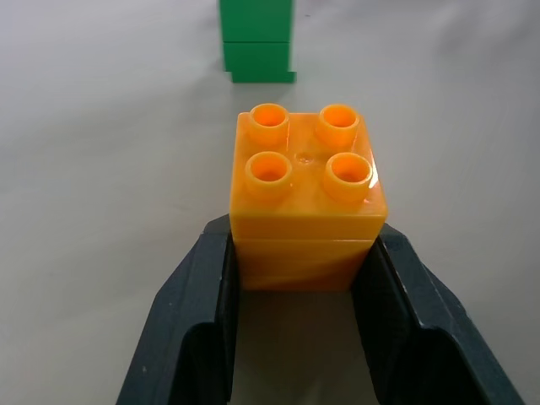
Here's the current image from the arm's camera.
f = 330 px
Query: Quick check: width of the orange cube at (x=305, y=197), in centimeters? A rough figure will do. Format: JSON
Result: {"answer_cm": 3}
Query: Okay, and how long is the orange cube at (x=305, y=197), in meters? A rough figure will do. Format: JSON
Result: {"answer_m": 0.05}
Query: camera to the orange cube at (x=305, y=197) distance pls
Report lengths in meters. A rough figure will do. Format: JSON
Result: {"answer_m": 0.07}
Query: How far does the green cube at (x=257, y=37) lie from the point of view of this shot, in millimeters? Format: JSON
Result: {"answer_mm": 142}
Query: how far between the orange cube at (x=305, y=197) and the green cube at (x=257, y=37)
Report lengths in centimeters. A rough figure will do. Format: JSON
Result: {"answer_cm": 10}
